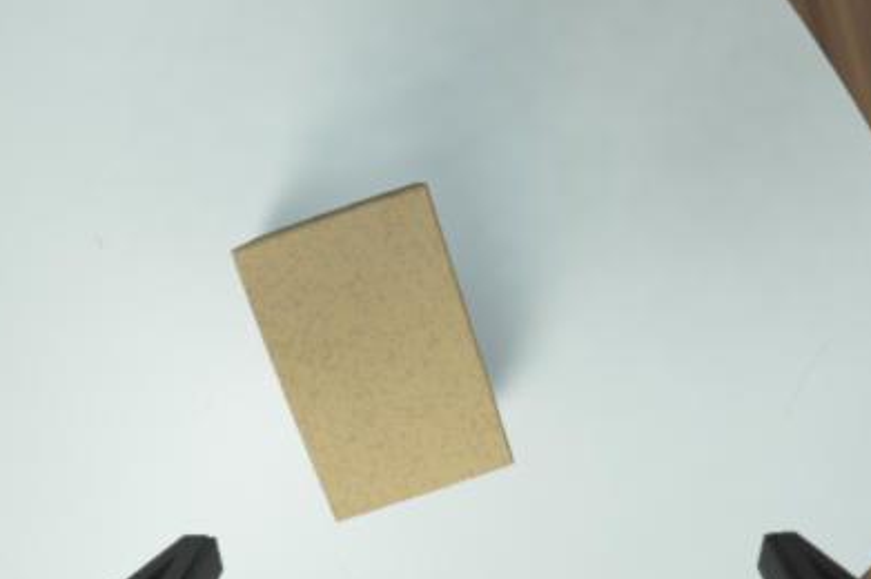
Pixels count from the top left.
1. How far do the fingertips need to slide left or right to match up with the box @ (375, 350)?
Roughly 0.025 meters left for the box @ (375, 350).
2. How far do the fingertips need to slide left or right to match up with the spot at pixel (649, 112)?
Roughly 0.045 meters right for the spot at pixel (649, 112).
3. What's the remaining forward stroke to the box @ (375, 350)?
Around 0.054 meters forward.
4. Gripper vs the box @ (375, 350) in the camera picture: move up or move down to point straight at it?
It's up.
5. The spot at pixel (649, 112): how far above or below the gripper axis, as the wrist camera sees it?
About 0.065 meters up.
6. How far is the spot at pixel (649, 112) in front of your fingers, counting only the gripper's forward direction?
Around 0.113 meters to go.
